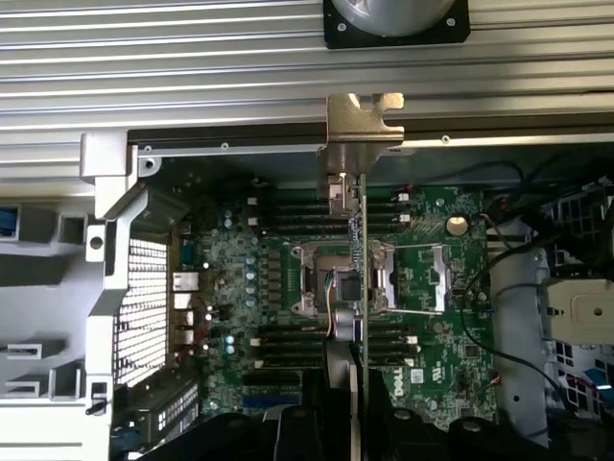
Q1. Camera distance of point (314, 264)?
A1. About 37.7 cm

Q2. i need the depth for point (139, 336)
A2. About 28.9 cm

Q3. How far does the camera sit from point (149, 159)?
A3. About 24.2 cm

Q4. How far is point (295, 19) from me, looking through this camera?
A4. About 43.1 cm

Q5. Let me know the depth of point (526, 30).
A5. About 41.3 cm

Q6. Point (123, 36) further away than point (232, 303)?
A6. Yes

